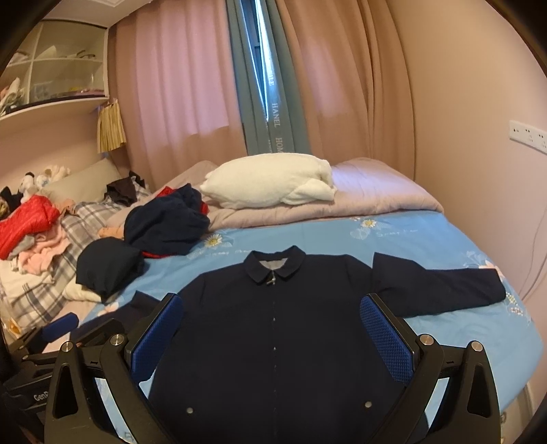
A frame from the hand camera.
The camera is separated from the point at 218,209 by 0.88 m.
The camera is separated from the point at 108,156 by 1.30 m.
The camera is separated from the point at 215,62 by 1.06 m.
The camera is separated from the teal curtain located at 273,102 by 1.21 m.
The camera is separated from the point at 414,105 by 1.09 m.
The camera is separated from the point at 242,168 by 0.82 m.
